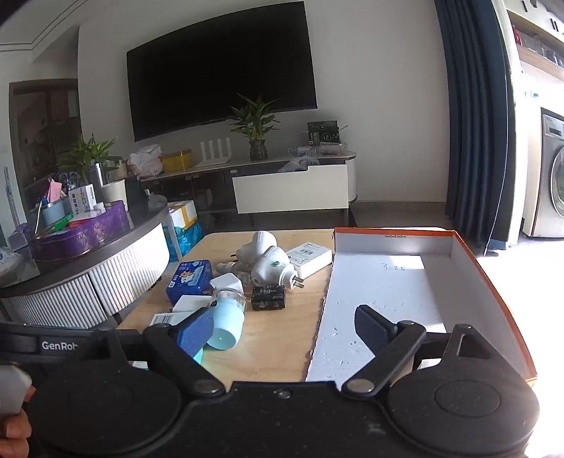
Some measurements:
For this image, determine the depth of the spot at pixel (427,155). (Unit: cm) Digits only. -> 146.4
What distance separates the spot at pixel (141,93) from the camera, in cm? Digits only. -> 149.3
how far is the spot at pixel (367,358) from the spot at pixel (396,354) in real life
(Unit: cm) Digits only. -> 21.0
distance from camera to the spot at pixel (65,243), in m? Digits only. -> 0.423
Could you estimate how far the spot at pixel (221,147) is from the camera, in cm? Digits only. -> 163.7
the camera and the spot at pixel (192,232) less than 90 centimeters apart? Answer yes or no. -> No
